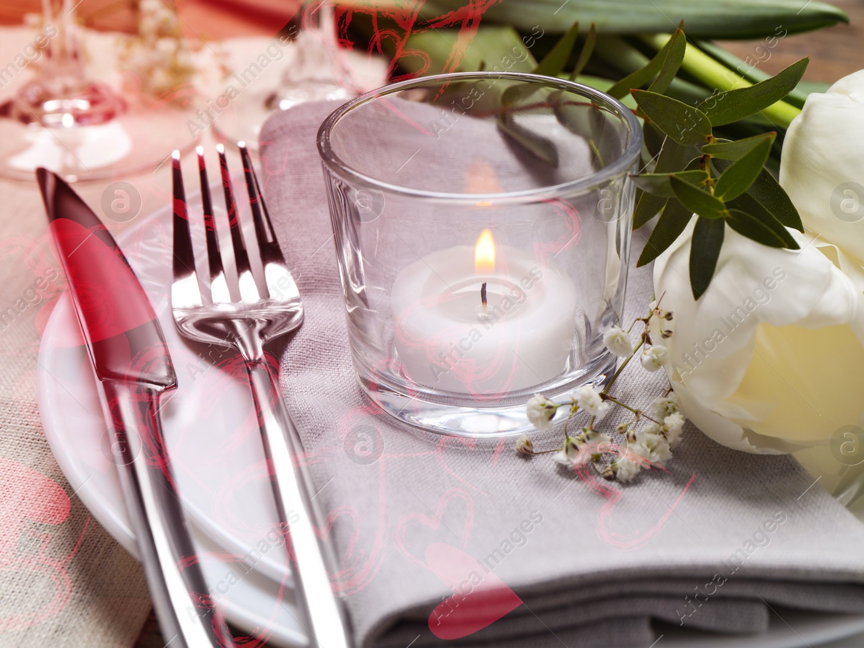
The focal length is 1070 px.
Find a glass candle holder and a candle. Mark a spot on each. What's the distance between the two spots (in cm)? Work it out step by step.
Glass candle holder: at (481, 241), depth ~ 22.2 cm
Candle: at (482, 319), depth ~ 22.9 cm
Difference across the image ~ 1.6 cm
Depth difference = 22.9 - 22.2 = 0.7 cm
Total distance = sqrt(difference across the image**2 + depth difference**2) = sqrt(1.6**2 + 0.7**2) = 1.7 cm
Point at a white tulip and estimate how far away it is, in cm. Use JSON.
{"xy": [778, 343], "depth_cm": 20.8}
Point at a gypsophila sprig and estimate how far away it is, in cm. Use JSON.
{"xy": [632, 433], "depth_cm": 21.3}
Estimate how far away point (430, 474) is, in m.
0.212
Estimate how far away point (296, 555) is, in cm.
19.8
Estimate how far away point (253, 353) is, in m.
0.243
